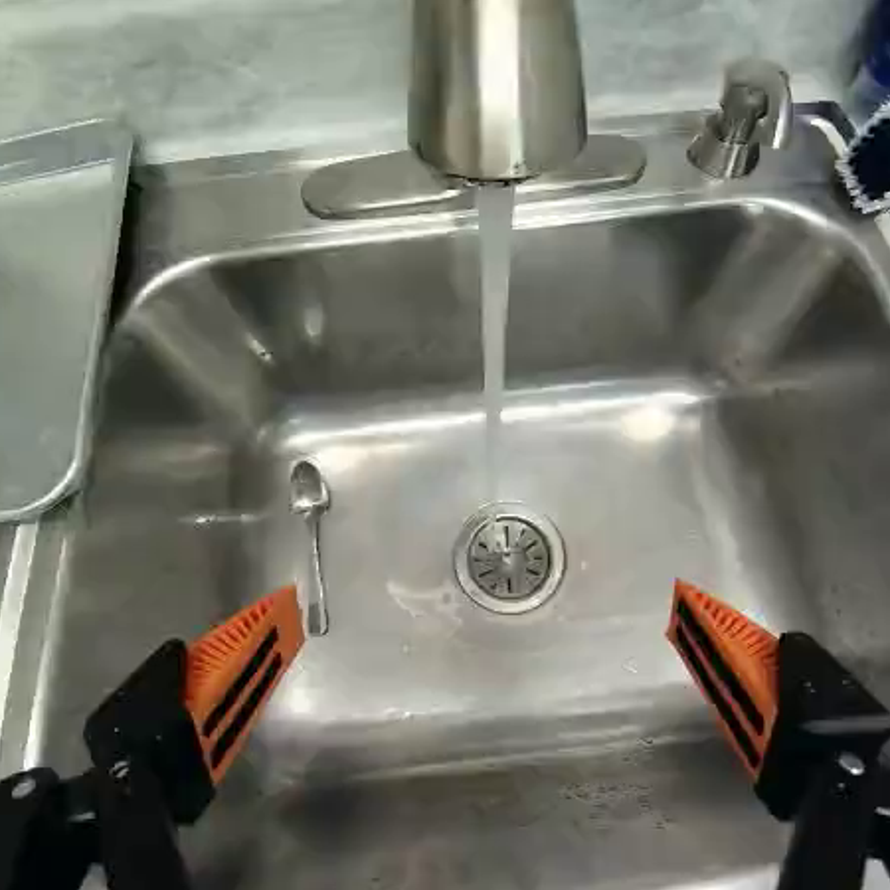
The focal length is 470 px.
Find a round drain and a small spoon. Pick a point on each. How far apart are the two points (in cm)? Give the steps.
Round drain: pixel (509, 550), depth ≈ 48.4 cm
Small spoon: pixel (311, 497), depth ≈ 47.8 cm
Difference across the image ≈ 20.8 cm
Depth difference = 48.4 − 47.8 = 0.6 cm
Straight-line distance = √(difference across the image² + depth difference²) = √(20.8² + 0.6²) = 20.8 cm
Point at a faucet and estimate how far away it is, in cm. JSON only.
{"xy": [746, 101], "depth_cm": 31.4}
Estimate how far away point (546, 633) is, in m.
0.46
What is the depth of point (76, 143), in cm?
35.7
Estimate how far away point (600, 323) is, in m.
0.44
